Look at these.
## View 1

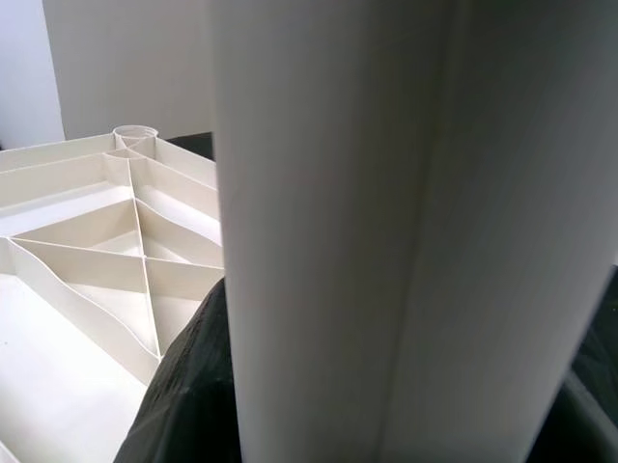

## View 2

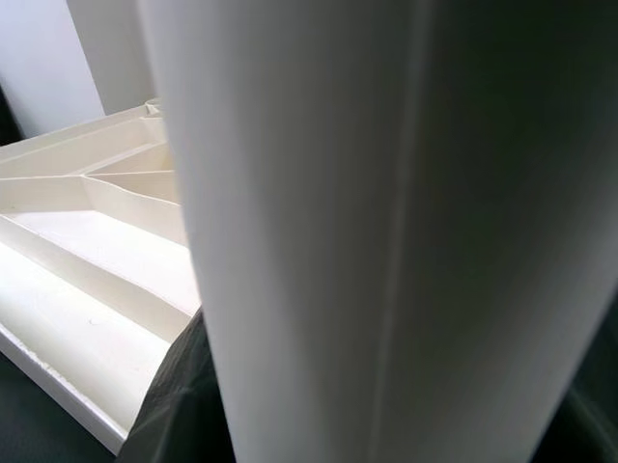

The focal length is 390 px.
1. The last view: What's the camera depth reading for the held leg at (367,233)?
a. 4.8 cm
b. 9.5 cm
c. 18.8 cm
a.
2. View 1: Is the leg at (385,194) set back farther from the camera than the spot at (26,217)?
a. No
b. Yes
a.
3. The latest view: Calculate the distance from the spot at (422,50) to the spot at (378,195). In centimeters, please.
1.6 cm
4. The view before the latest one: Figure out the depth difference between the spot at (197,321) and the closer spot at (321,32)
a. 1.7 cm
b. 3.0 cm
b.
